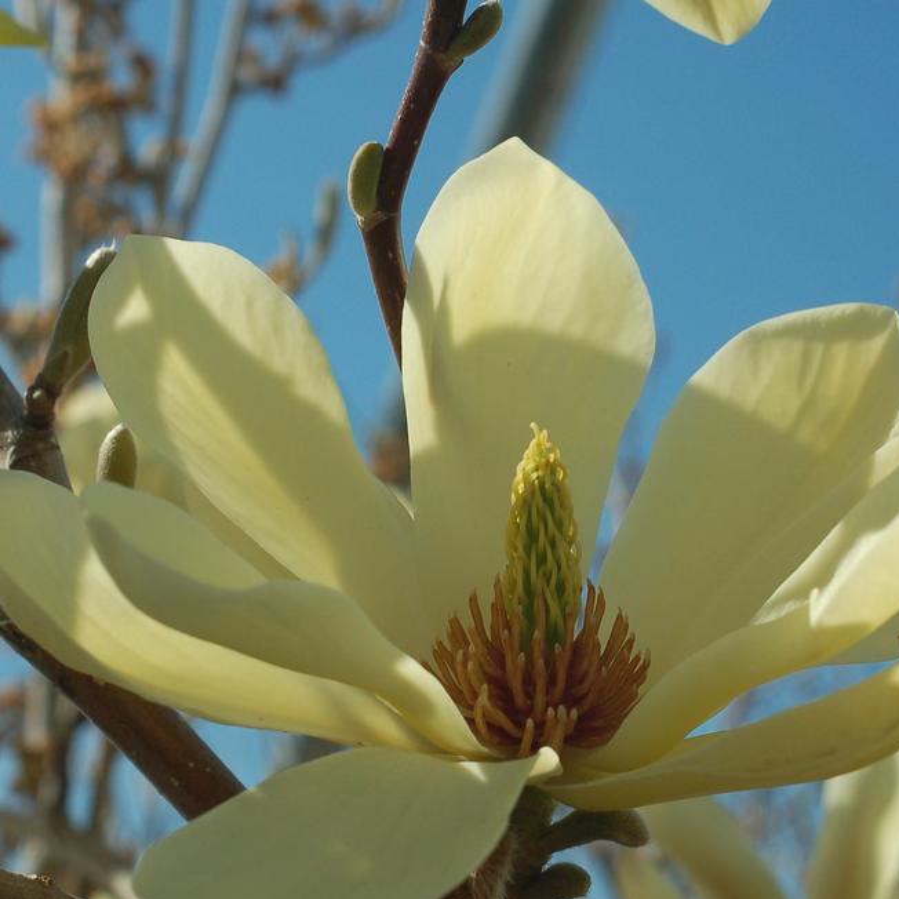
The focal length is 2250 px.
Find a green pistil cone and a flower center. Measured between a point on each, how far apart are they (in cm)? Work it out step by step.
Green pistil cone: pixel (541, 542), depth ≈ 22.2 cm
Flower center: pixel (541, 632), depth ≈ 22.5 cm
Gap in the image plane ≈ 0.9 cm
Depth gap = 22.5 - 22.2 = 0.3 cm
Distance = √(gap in the image plane² + depth gap²) = √(0.9² + 0.3²) = 0.9 cm
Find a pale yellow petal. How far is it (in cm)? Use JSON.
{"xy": [514, 355], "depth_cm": 23.1}
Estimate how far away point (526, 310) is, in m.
0.23
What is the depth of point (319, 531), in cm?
22.2
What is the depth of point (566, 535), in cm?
22.3
